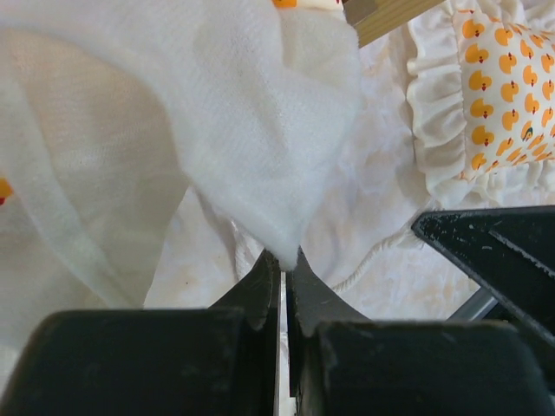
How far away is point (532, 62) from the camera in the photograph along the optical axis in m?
0.277

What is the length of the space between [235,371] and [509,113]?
1.037 feet

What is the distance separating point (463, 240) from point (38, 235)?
216 millimetres

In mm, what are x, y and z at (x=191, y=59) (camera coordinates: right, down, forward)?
(-25, -40, 91)

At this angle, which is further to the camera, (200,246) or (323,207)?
(323,207)

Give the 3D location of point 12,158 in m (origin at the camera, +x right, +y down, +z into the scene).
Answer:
(-0.114, -0.021, 0.142)

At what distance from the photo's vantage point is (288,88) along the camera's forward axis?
0.312 ft

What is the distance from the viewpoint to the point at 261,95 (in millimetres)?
93

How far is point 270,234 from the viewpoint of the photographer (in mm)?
103

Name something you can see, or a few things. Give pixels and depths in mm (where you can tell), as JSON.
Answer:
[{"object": "pet bed", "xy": [438, 95], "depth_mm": 278}, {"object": "bedspread", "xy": [173, 112]}, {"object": "marbled counter", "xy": [408, 290], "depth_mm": 298}, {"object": "ruffled duck-print pillow", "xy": [494, 95], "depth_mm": 270}, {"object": "white cord", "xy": [365, 261]}]

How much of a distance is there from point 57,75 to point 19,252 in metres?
0.090

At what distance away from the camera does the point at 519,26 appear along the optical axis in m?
0.295

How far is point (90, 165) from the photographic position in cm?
16.0

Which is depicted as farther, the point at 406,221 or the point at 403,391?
the point at 406,221

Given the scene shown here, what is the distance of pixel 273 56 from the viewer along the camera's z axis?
0.095 m

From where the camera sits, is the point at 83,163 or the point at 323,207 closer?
the point at 83,163

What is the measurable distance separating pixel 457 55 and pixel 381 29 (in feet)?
0.548

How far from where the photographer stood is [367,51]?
10.54 inches
